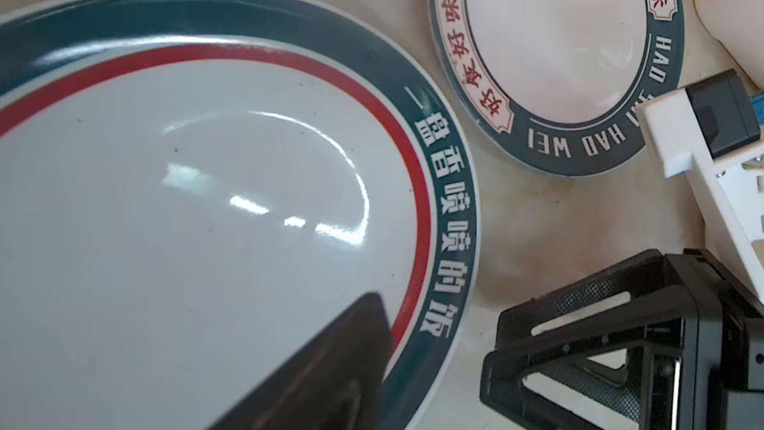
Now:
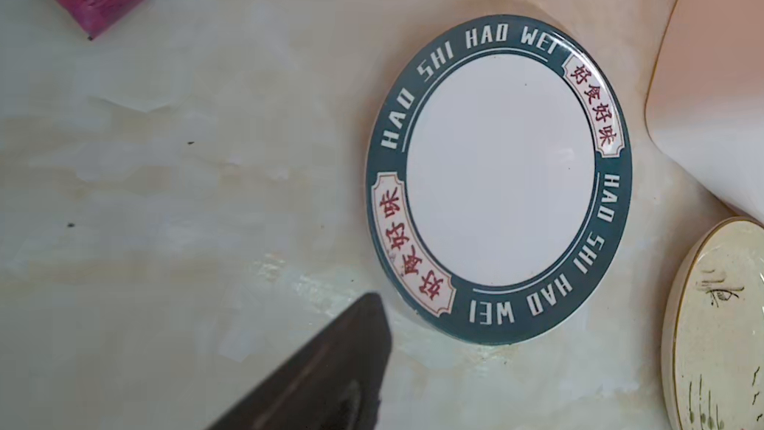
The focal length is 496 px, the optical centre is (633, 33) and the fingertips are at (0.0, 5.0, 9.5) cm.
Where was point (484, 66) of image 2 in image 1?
out of view
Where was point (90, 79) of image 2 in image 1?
out of view
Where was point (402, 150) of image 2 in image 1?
out of view
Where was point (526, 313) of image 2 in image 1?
[581, 152]
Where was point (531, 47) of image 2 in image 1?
out of view
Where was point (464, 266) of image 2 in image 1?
[521, 93]
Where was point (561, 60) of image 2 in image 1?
out of view
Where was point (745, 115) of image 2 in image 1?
out of view
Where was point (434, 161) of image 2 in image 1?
out of view
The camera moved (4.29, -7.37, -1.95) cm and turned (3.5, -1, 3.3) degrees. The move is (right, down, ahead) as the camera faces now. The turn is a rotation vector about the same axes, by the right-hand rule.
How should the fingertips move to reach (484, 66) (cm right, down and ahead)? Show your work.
Match in image 1: out of view, so can't triangulate
Depth by eye ≈ 31.4 cm
Right of the camera = (x − centre x) × depth / focal length = (484 − 633) × 31.4 / 496 = -9.4 cm
Down from the camera = (y − centre y) × depth / focal length = (66 − 33) × 31.4 / 496 = 2.1 cm
From the fingertips = (right, down, depth) − fingertips = (-9.4, 2.1, 31.4) − (0.0, 5.0, 9.5) = (-9.4, -2.9, 21.9) cm
Between the fingers? no
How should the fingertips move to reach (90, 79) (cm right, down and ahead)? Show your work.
Match in image 1: out of view, so can't triangulate
Depth by eye ≈ 20.1 cm
Right of the camera = (x − centre x) × depth / focal length = (90 − 633) × 20.1 / 496 = -22.0 cm
Down from the camera = (y − centre y) × depth / focal length = (79 − 33) × 20.1 / 496 = 1.9 cm
From the fingertips = (right, down, depth) − fingertips = (-22.0, 1.9, 20.1) − (0.0, 5.0, 9.5) = (-22.0, -3.1, 10.6) cm
Between the fingers? no
